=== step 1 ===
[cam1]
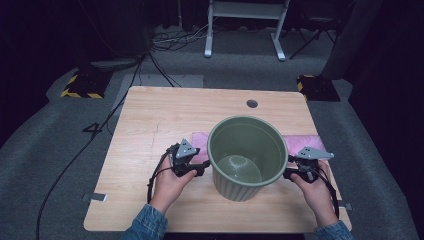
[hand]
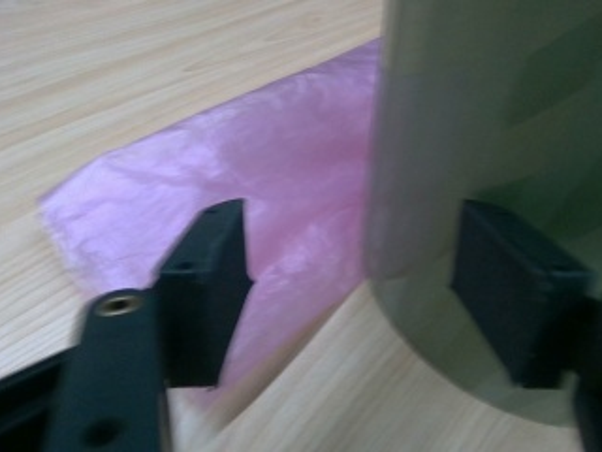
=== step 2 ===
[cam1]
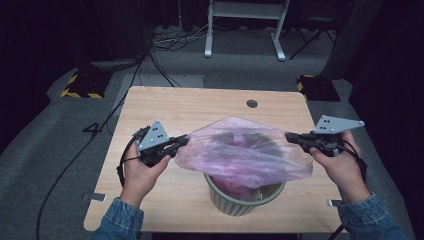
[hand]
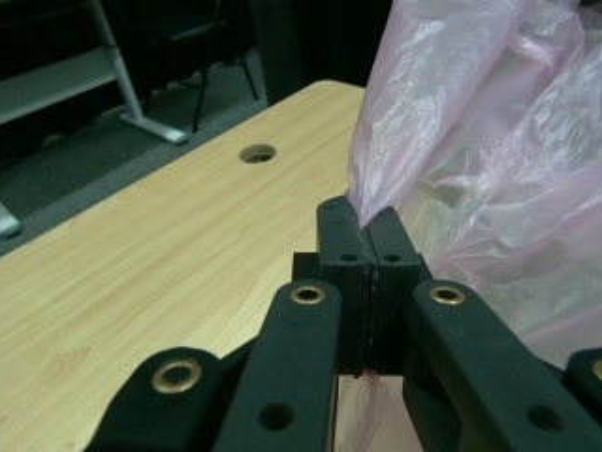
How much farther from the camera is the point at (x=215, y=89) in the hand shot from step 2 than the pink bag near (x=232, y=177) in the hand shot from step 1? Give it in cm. 208.3 centimeters
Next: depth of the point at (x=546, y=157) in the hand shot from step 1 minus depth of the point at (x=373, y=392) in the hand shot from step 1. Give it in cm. -6.5 centimeters
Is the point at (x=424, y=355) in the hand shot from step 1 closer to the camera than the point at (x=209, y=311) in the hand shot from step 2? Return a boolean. True
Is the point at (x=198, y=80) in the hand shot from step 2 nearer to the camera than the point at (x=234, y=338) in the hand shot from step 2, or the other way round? The point at (x=234, y=338) in the hand shot from step 2
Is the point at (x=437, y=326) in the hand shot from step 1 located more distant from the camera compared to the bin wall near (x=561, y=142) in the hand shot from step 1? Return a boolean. True
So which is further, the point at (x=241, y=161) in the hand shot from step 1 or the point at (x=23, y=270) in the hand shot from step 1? The point at (x=241, y=161) in the hand shot from step 1
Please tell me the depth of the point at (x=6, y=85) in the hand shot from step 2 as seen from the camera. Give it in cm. 166.9 centimeters
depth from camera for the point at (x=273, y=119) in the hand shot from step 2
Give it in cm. 62.1 centimeters
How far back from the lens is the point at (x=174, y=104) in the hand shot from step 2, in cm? 221.6 centimeters
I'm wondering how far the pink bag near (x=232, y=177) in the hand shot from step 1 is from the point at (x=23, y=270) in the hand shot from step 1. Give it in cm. 10.5 centimeters
